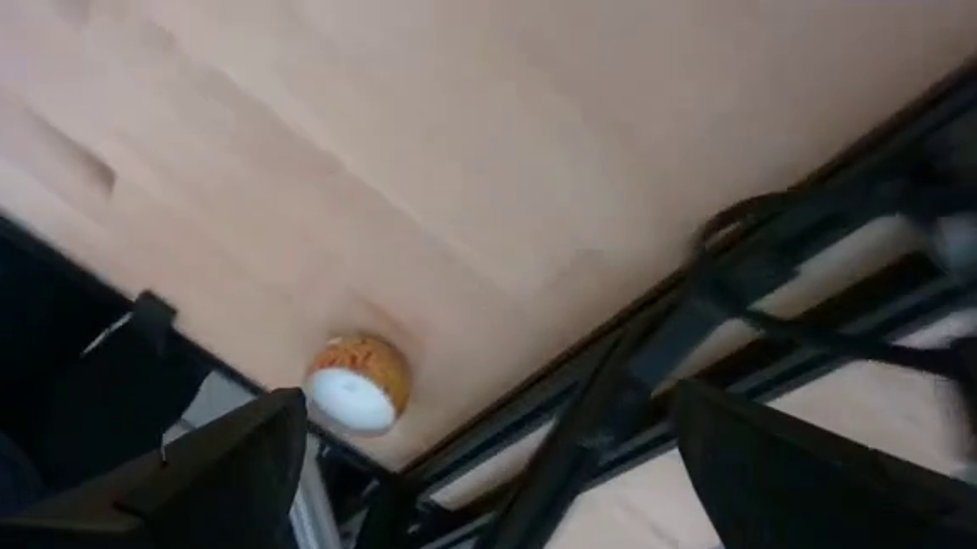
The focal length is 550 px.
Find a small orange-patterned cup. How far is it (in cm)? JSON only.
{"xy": [360, 373], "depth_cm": 30.3}
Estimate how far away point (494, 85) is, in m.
0.222
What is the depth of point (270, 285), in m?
0.326
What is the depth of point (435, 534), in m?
0.382
